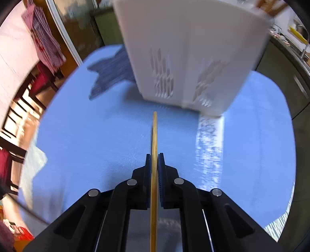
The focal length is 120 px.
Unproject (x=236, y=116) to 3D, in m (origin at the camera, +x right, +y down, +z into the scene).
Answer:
(0.134, -0.016, 0.169)

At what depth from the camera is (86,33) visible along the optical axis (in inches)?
31.64

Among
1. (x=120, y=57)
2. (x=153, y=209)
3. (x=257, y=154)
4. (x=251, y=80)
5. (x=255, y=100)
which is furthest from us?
(x=120, y=57)

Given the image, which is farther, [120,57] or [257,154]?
[120,57]

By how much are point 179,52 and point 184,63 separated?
1.4cm

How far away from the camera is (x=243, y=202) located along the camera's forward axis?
11.0 centimetres

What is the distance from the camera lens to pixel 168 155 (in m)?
0.154

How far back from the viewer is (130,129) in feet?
0.575

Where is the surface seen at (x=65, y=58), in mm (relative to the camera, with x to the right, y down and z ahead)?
(-803, -617, 757)

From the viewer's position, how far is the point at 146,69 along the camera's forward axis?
0.443 feet

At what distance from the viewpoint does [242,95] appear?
186mm

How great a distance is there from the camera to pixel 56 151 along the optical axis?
0.169 m

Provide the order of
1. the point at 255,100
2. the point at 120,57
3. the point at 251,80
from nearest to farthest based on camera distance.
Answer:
the point at 255,100
the point at 251,80
the point at 120,57

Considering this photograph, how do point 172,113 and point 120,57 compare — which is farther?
point 120,57

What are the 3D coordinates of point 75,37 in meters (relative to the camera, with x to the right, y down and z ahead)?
(-0.674, -0.766, 0.673)

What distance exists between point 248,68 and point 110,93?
0.708 feet

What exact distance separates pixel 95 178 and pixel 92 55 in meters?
0.359

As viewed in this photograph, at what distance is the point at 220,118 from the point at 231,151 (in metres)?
0.053

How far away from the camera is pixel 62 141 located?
177mm

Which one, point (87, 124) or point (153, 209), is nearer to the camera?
point (153, 209)

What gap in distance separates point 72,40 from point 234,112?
1.168m

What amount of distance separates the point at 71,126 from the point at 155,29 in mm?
206

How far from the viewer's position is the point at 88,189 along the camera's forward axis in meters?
0.138
